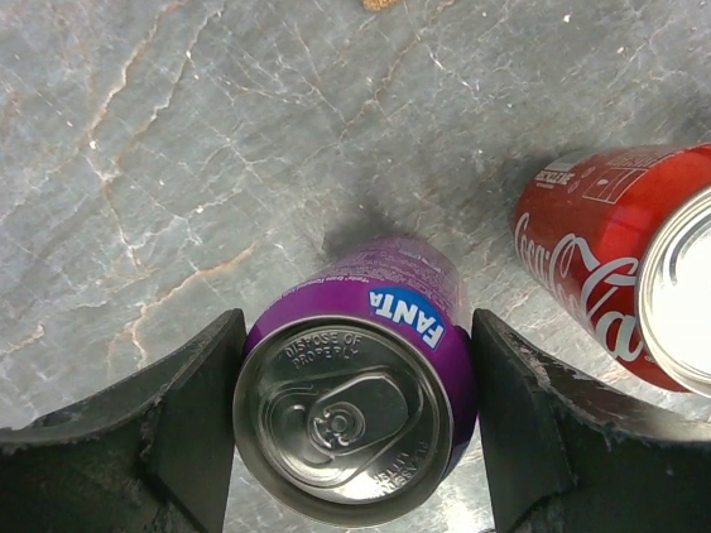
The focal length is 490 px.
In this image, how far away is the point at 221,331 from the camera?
125 millimetres

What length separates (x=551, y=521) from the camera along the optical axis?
8.2 centimetres

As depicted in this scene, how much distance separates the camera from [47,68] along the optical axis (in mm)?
227

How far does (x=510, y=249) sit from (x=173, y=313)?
166mm

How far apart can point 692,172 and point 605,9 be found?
0.126m

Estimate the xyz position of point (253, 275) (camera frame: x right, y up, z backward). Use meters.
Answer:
(-0.049, -0.004, -0.238)

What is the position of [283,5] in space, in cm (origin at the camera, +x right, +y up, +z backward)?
(-3.1, 11.3, -21.0)

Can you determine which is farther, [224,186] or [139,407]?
[224,186]

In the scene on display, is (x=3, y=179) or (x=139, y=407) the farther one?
(x=3, y=179)

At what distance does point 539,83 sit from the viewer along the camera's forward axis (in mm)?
206

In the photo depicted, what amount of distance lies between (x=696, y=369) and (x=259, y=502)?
22.5cm

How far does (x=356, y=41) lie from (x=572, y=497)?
0.633ft

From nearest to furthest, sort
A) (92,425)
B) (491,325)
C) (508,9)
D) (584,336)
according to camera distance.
(92,425), (491,325), (508,9), (584,336)

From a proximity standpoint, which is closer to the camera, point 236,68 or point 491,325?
point 491,325

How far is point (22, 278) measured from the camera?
9.90 inches

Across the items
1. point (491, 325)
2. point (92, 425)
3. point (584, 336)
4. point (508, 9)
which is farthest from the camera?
point (584, 336)

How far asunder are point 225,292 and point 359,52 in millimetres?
127

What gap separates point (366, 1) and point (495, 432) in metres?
0.177

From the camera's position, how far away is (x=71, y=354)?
258 millimetres

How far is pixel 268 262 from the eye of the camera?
0.773 ft

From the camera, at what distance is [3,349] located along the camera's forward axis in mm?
262

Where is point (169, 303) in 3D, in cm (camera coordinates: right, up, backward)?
(-9.2, -1.8, -24.6)

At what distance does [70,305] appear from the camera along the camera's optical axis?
0.826 feet
